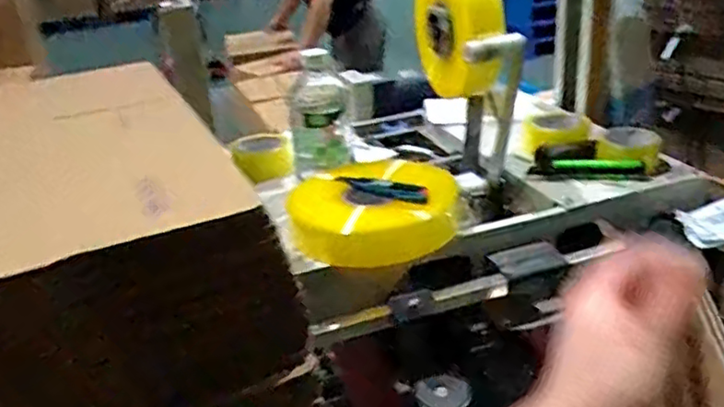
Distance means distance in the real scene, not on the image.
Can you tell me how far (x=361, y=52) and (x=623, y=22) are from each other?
150.4cm

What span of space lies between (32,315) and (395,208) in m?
0.529

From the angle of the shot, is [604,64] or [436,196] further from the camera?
[604,64]

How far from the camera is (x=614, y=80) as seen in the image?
1.206 m

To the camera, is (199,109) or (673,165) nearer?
(673,165)

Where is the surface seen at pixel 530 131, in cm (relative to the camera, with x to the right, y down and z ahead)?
(27.5, -11.8, 104.5)

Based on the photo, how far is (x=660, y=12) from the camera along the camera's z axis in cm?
115.7

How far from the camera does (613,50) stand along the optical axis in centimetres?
118.5

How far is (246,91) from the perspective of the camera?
78.58 inches

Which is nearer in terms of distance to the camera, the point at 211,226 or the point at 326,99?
the point at 211,226

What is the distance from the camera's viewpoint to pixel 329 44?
2.445 m

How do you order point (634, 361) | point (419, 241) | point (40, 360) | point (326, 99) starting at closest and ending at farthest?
point (634, 361) → point (40, 360) → point (419, 241) → point (326, 99)

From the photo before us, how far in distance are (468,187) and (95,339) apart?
0.685 meters

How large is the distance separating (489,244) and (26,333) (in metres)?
0.622

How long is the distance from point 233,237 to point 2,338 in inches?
5.79

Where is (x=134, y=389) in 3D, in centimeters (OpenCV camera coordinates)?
(-15.3, 12.5, 43.1)

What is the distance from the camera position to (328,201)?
0.875 metres

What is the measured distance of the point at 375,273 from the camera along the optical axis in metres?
0.803

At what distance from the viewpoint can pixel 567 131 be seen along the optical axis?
3.426 ft

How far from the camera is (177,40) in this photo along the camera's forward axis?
1.018 meters

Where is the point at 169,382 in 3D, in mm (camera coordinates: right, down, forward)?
(-133, 124, 443)

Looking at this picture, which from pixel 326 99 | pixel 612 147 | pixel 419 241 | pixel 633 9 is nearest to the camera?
pixel 419 241

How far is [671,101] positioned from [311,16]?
4.804ft
